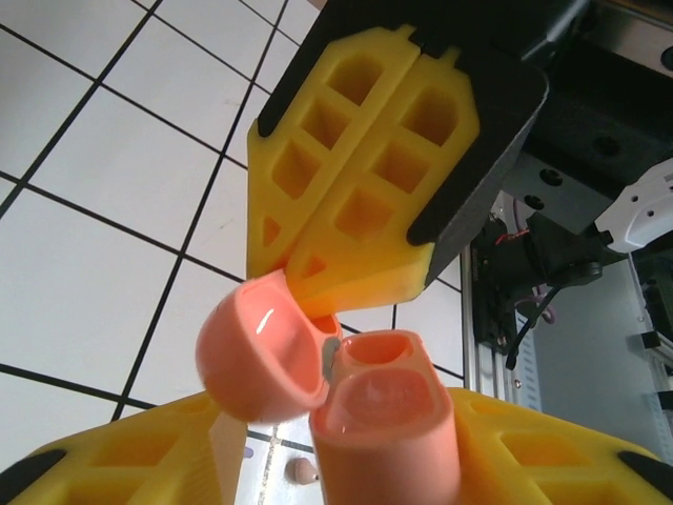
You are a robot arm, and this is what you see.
Q: In this photo, does the coral-orange charging case at (384, 415) lie less than 6in from the point the shot was taken from? True or false?
A: True.
Q: Which is nearest the camera out of point (470, 79) and the smooth rounded lid at (263, 352)?
A: That's the smooth rounded lid at (263, 352).
Q: From the camera's viewpoint, is point (375, 233) closer in than point (117, 197)? True or false?
A: True.
Q: How far from the camera would you say point (515, 115) is?
A: Point (515, 115) sits about 3.1in away.
Q: depth check: point (179, 41) beyond point (456, 136)? True or false?
A: True.
